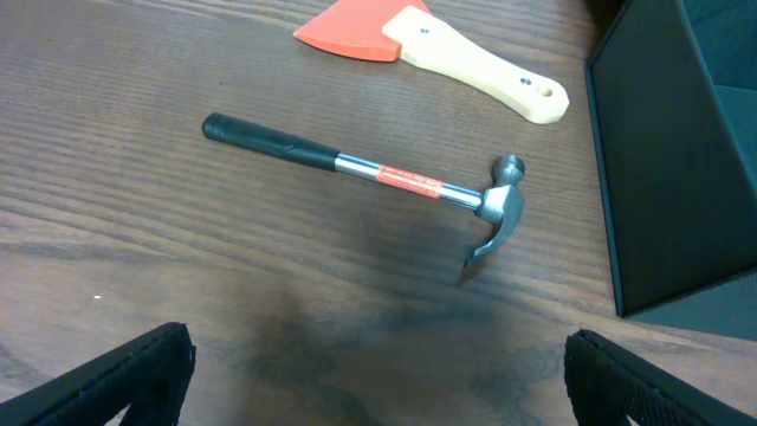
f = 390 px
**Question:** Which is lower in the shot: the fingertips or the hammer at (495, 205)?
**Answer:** the fingertips

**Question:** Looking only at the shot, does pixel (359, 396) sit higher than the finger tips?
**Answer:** no

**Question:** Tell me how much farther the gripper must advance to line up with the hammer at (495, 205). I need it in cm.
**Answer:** 10.7

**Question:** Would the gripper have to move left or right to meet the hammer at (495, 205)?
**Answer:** right

